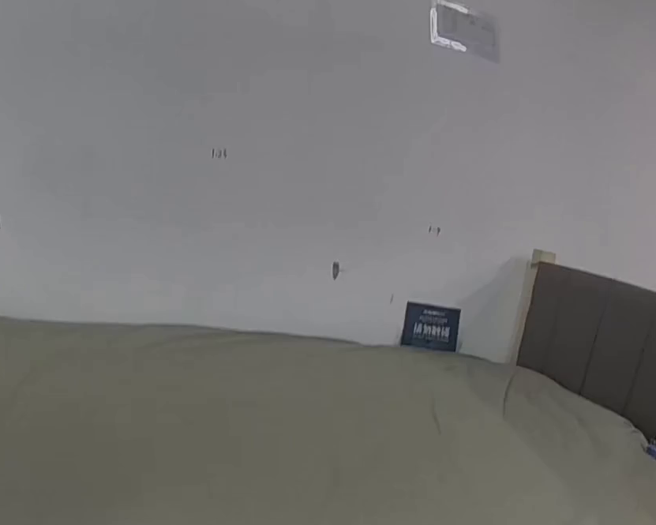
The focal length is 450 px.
Find a wide bed and give the pixel. column 104, row 450
Does point column 348, row 277 fall at a range of less than 200 cm from the camera? yes
Tell me the distance from the camera to point column 39, row 35. 102.7 cm
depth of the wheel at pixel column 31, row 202 not in frame
Estimate the distance that separates the plain white wall at pixel column 187, row 79 and point column 390, row 46. 55.8 cm
